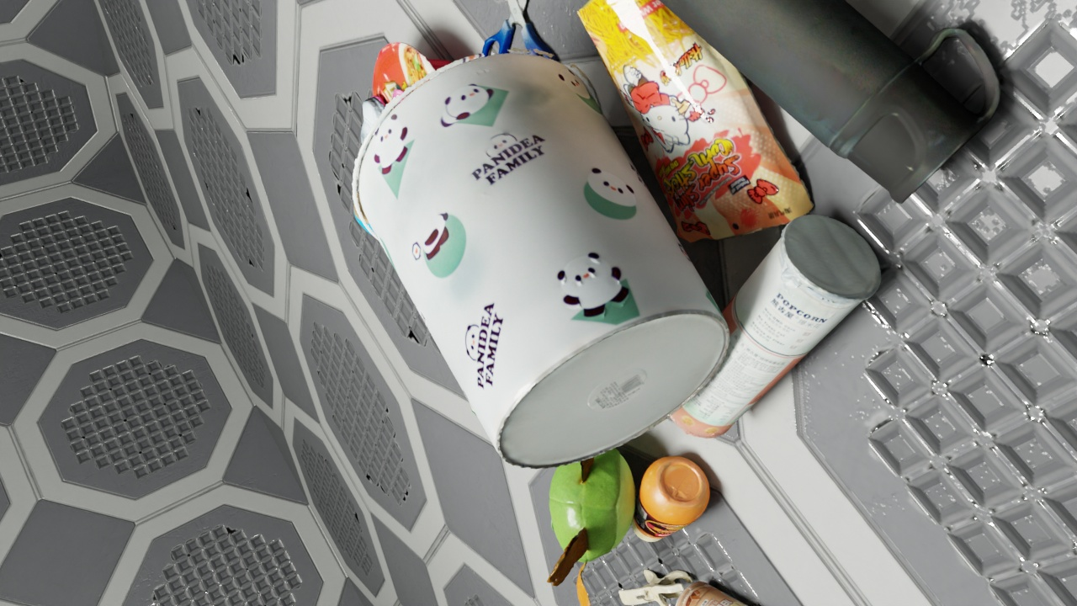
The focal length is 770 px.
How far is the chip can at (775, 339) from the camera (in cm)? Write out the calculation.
Opposite edges: (671, 417), (864, 238)
Real size parallel to the image plane ≈ 20.0 cm
Size in pixels = √((864 - 671)² + (417 - 238)²) = 263 px
Distance = focal length × real size / size in pixels = 770 × 20.0 / 263 = 58.6 cm
